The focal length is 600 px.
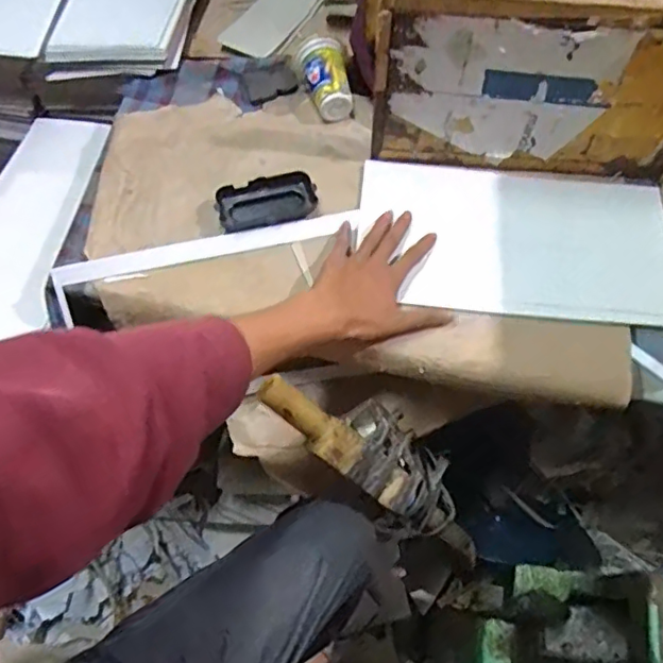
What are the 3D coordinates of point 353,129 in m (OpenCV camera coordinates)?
(0.027, -0.248, 0.733)

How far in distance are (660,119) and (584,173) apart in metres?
0.10

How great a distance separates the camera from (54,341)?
34.2cm

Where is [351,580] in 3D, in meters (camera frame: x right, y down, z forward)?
(0.020, 0.246, 0.605)

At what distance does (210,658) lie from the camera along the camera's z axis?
0.52m

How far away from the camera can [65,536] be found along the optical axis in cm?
30.8

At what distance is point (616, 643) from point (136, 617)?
531mm

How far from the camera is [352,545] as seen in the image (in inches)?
23.93

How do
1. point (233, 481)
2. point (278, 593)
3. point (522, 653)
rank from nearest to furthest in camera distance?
point (278, 593) → point (522, 653) → point (233, 481)

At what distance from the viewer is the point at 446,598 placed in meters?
1.05

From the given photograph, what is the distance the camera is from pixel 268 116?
75.5 centimetres

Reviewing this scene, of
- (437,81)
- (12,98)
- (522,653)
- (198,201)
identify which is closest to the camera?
(437,81)

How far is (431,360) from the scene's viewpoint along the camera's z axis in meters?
0.62

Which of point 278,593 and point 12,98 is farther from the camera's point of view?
point 12,98

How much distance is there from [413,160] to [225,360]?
39.6 centimetres

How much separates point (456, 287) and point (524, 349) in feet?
0.31

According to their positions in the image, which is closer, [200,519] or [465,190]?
[465,190]

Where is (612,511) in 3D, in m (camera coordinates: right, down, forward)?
(0.523, 0.335, 1.118)

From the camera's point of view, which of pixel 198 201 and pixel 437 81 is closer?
pixel 437 81

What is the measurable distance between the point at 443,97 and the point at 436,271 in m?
0.19

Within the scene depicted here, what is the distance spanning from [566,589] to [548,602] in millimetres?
27

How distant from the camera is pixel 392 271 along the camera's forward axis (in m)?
0.64

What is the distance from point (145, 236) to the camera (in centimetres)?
67.7
